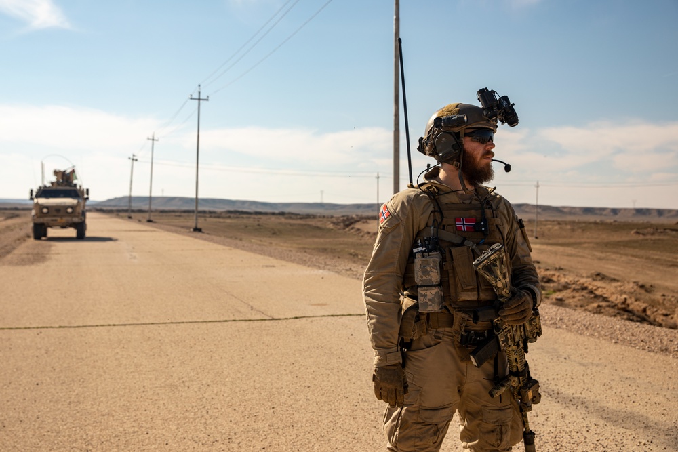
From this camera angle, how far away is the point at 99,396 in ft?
16.7

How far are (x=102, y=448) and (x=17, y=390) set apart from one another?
5.68 ft

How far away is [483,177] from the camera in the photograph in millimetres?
3152

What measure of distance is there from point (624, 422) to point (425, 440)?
2.51m

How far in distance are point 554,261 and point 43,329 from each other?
25.6 metres

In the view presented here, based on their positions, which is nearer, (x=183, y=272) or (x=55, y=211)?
(x=183, y=272)

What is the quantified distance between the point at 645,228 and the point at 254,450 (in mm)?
56810

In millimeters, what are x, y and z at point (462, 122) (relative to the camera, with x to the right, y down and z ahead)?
(648, -543, 3078)

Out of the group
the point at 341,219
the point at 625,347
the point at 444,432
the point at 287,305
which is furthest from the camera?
the point at 341,219

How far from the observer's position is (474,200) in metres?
3.12

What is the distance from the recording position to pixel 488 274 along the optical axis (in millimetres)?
2777

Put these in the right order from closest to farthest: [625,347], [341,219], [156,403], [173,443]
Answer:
1. [173,443]
2. [156,403]
3. [625,347]
4. [341,219]

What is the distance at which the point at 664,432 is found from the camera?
4.27 m

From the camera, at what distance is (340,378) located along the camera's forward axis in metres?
5.63

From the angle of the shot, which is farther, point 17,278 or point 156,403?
point 17,278

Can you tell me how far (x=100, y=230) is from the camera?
1433 inches

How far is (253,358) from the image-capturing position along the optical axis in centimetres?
637

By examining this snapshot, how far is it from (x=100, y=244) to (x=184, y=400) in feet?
64.4

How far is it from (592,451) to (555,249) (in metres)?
34.6

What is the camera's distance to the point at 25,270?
46.4ft

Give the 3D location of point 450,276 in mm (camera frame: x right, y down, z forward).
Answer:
(552, 252, 2891)

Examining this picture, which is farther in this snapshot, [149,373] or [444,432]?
[149,373]

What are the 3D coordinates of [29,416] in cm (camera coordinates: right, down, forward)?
(-244, 150, 461)
